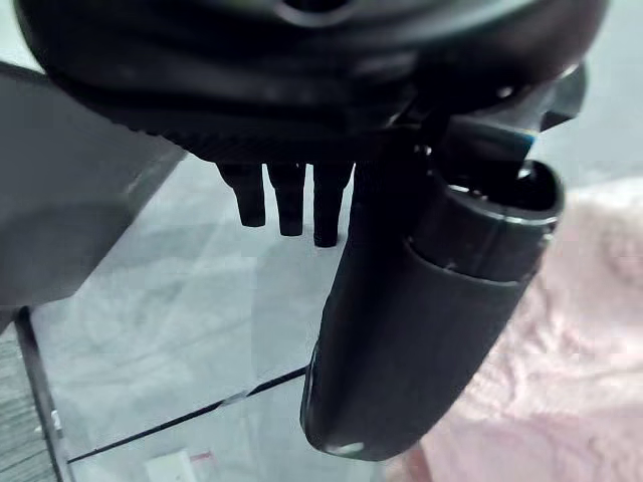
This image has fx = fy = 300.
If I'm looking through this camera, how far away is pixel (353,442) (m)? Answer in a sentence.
The depth is 0.099 meters.
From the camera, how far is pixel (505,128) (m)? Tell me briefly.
Somewhere near 0.050 meters.
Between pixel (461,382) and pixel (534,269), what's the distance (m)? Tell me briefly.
0.036 meters
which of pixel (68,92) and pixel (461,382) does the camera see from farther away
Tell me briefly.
Looks like pixel (461,382).
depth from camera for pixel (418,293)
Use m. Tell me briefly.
0.061 meters or so.
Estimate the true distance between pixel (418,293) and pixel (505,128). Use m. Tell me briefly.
Looks like 0.033 meters.
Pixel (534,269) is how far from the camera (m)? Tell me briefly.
Estimated at 0.062 meters.
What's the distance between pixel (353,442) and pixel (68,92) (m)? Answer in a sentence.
They're about 0.113 meters apart.
